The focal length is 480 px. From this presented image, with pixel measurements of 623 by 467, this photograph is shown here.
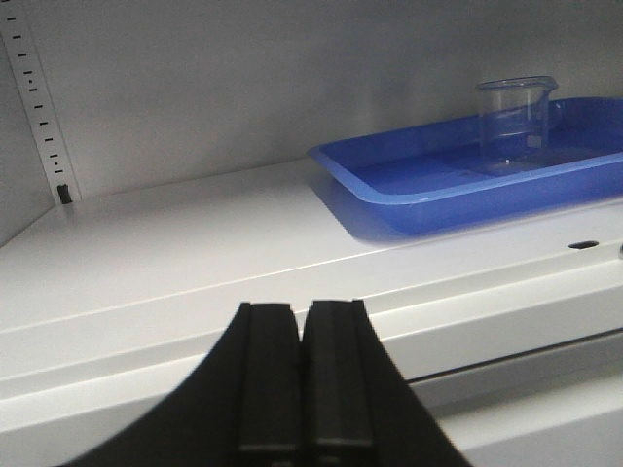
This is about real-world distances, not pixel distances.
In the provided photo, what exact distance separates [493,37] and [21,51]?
0.581m

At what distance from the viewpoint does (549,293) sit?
0.233 meters

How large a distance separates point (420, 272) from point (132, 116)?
44.6 cm

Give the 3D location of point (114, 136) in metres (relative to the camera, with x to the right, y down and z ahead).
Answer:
(-0.227, -0.092, 0.590)

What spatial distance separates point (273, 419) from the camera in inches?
2.97

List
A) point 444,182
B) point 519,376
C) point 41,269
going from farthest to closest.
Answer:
point 444,182, point 41,269, point 519,376

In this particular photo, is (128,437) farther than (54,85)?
No

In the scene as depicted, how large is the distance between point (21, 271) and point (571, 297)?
14.57 inches

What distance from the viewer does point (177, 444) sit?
2.62 inches

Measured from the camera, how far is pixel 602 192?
0.320 metres

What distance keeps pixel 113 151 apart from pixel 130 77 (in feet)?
0.302

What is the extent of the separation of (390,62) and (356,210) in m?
0.321

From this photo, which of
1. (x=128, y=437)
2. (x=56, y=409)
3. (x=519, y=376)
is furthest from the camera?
(x=519, y=376)

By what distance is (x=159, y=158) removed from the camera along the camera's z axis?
60.6cm

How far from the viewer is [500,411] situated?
0.798 feet

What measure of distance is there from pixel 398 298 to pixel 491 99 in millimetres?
267

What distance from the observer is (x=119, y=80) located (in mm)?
574

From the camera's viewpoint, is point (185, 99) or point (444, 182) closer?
point (444, 182)

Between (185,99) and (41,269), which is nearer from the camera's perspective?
(41,269)

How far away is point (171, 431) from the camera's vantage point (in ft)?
0.227

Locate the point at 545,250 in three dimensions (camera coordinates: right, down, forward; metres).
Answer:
(0.135, 0.021, 0.266)

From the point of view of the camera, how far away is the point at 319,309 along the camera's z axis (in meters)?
0.107

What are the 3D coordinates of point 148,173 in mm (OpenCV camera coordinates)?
(-191, -48, 608)
